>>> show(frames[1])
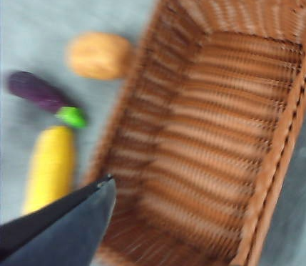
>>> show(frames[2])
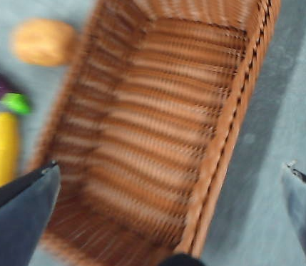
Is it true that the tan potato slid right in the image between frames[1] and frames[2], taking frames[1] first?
no
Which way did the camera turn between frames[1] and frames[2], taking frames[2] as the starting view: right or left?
left
